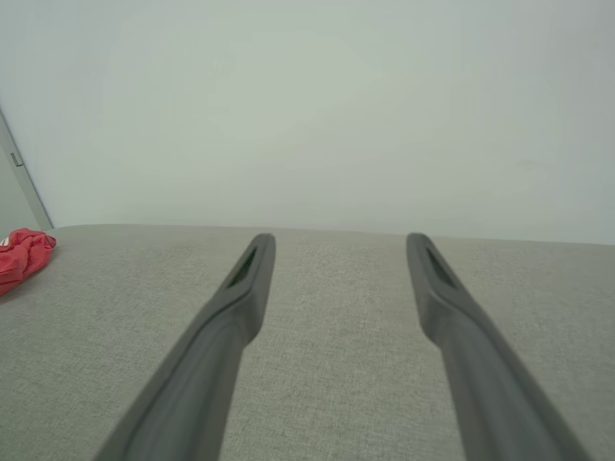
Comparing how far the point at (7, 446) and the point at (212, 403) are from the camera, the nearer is the point at (212, 403).
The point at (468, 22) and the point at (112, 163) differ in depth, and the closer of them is the point at (468, 22).
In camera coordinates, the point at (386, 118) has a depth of 0.587 metres.
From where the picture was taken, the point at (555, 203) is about 0.551 metres away.
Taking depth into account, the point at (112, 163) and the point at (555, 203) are 0.966 metres apart.
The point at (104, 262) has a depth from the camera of 0.485 metres.
